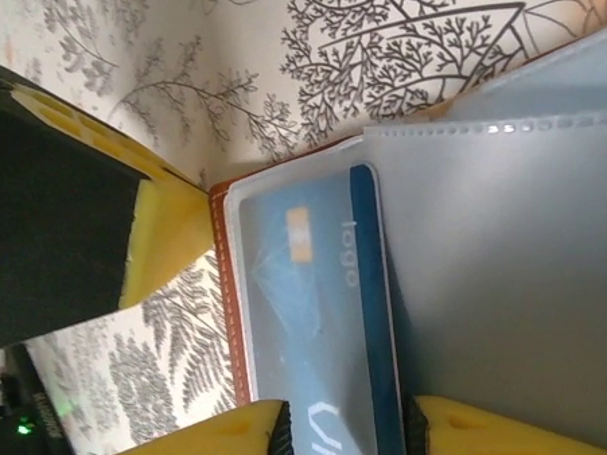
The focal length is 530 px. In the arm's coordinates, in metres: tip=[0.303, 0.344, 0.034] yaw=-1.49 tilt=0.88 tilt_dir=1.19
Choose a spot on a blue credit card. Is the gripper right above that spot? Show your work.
Blue credit card: pixel (314, 283)
Spot straight below the gripper: (376, 410)
Gap right in the image: about -0.016 m
Gap up in the image: about 0.022 m
Image right, in the arm's axes = (cos(yaw), sin(yaw)) = (cos(-1.49), sin(-1.49)) = (0.081, -0.997)
Image up, in the arm's axes = (-sin(yaw), cos(yaw)) = (0.997, 0.081)
Move = gap right * image right + gap up * image up = -0.016 * (0.081, -0.997) + 0.022 * (0.997, 0.081) = (0.021, 0.018) m
New position = tip + move = (0.303, 0.344) + (0.021, 0.018) = (0.324, 0.362) m
Distance to move = sqrt(0.021^2 + 0.018^2) = 0.028 m
Lined up (within 0.02 m)? 0.028 >= 0.02, so no
